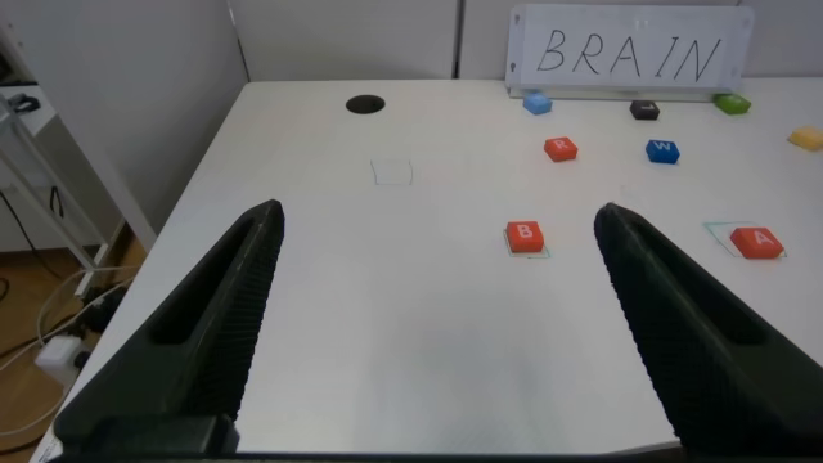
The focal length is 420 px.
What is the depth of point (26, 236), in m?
1.227
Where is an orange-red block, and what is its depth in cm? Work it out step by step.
Pixel: (561, 149)
Edge pixels: (544, 149), (576, 149)
Apparent size = 576 − 544 = 32 px
Physical size ≈ 3.8 cm
Depth = focal length × physical size / apparent size = 420 × 3.8 / 32 = 49.9 cm
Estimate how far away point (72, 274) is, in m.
1.312
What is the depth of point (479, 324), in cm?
35.4
